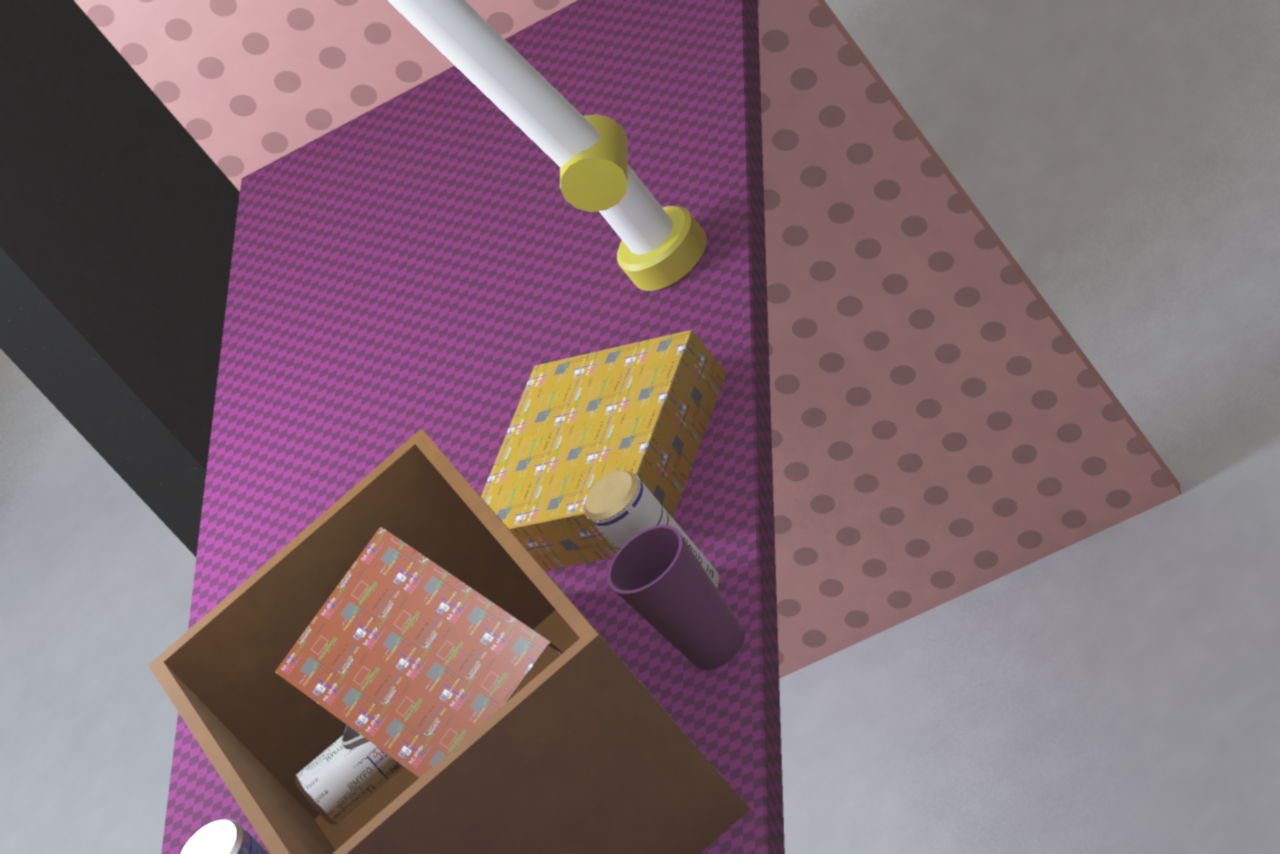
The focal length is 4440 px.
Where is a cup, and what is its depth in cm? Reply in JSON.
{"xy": [676, 596], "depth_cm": 356.3}
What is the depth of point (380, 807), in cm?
374.6
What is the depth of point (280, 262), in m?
4.479
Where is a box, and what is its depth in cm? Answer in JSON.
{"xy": [599, 437], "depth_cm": 383.5}
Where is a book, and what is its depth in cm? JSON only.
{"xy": [412, 654], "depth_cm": 350.3}
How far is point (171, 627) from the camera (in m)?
5.911
